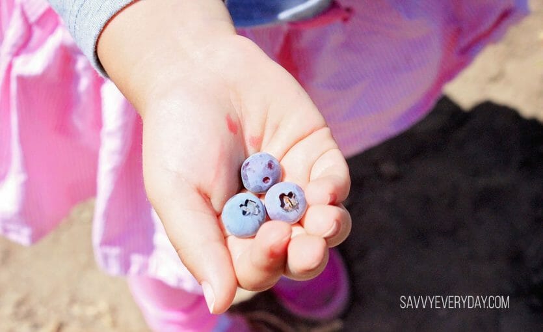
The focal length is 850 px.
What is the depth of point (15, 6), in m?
0.302
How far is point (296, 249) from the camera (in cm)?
22.8
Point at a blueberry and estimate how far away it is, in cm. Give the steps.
Location: (243, 215)
Edge pixels: (231, 233), (255, 196)
Span in the image = √((255 − 231)² + (233 − 196)²) = 44 px
Real span ≈ 1.3 cm
Distance = focal length × real span / span in the image = 850 × 1.3 / 44 = 25.1 cm
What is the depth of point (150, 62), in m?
0.265
